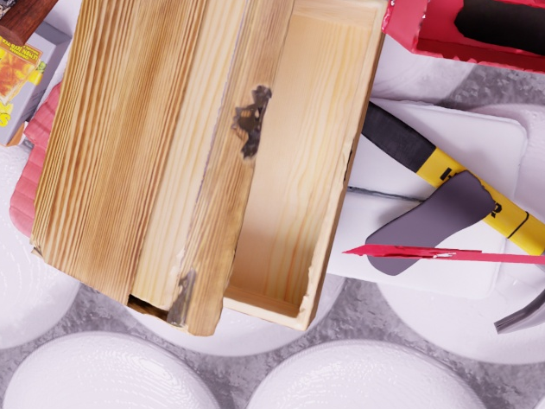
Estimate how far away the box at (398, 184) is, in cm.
76.5
